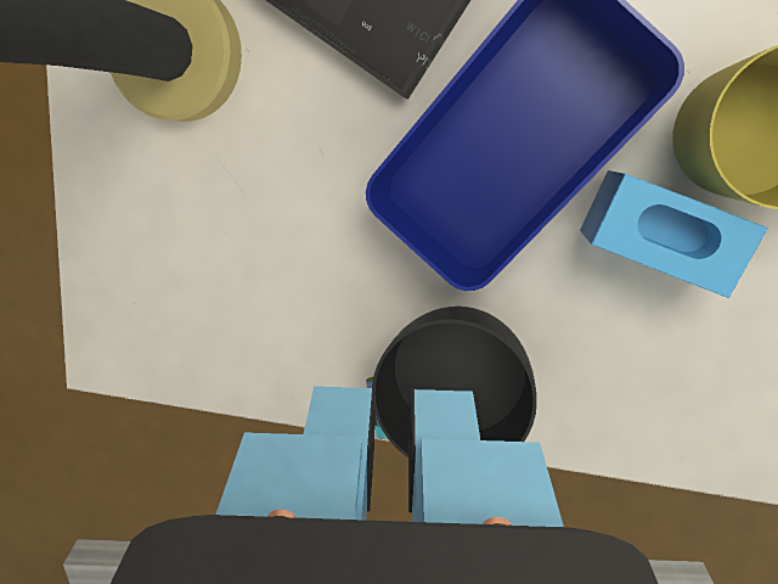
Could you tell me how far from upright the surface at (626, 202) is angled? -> 90°
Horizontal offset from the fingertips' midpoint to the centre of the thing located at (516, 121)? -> 7.6 cm
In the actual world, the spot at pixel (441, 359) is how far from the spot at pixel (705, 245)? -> 17.7 cm
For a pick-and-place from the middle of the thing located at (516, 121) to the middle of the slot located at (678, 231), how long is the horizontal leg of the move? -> 10.0 cm
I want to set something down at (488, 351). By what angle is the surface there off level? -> 0°
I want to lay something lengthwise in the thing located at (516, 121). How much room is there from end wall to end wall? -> 16.0 cm
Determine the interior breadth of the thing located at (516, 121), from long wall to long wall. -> 8.6 cm
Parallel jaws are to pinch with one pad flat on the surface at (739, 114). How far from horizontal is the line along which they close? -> 90°
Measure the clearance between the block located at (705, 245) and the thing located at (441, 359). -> 7.3 cm
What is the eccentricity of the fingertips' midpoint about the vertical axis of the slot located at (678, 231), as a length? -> 11.6 cm
